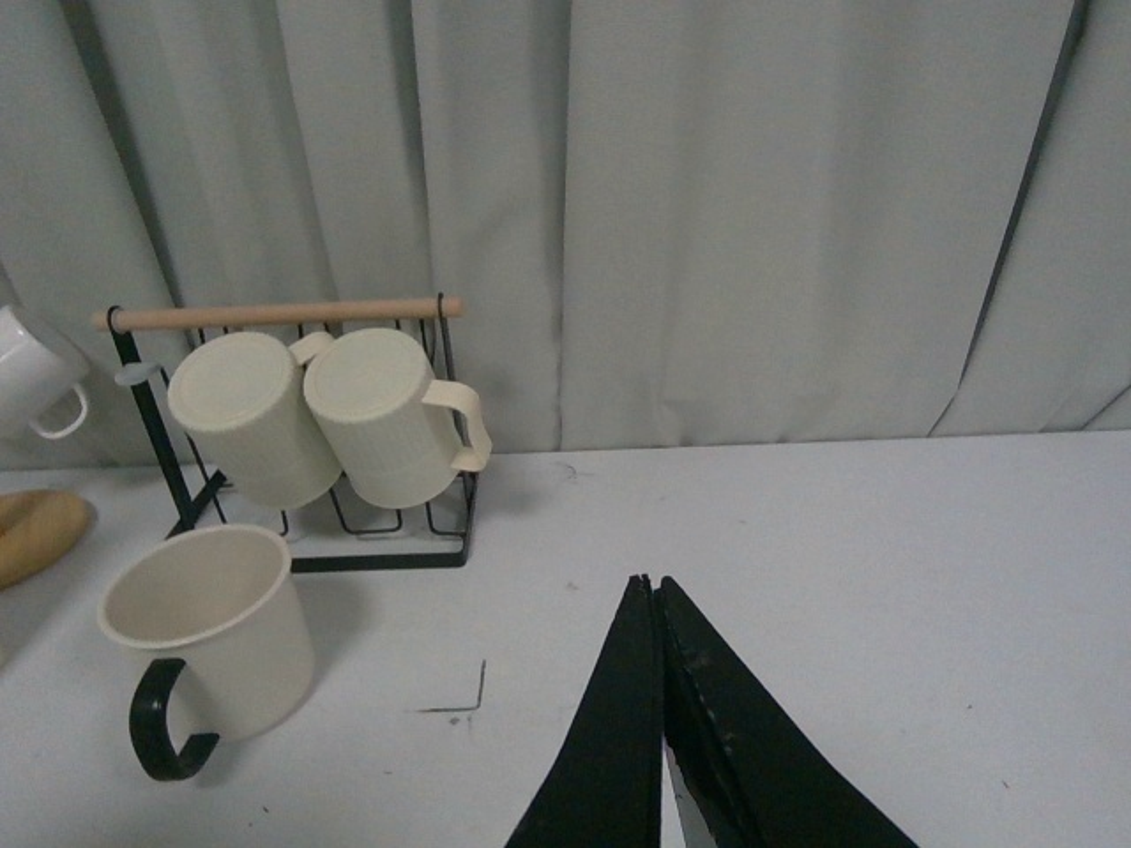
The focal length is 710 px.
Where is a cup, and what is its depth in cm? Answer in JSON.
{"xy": [202, 640], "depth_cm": 32.8}
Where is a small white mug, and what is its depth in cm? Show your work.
Pixel: (41, 363)
Endpoints: (44, 322), (44, 437)
Size in the image = 437 - 322 = 115 px
True size ~ 8.2 cm
Distance from the camera = focal length * true size / size in the image = 710 * 8.2 / 115 = 50.6 cm
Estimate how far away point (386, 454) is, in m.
0.424
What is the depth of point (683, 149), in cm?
46.8
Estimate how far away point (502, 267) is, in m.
0.518
